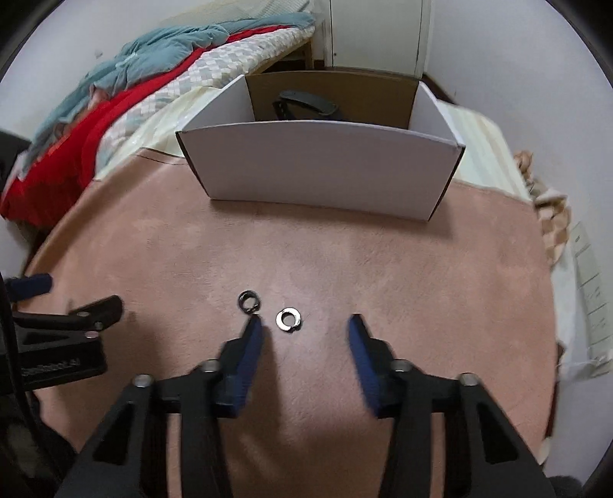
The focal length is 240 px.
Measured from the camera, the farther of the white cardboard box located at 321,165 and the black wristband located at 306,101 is the black wristband.
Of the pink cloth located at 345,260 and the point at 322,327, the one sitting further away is the pink cloth located at 345,260.
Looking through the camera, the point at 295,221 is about 0.167 m away.
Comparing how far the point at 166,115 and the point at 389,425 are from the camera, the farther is the point at 166,115.
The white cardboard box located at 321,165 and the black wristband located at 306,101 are 0.080 m apart.
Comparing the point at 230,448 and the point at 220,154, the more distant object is the point at 220,154.
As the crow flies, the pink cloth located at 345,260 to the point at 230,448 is 0.135 m.
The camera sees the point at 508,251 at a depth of 0.143 m.
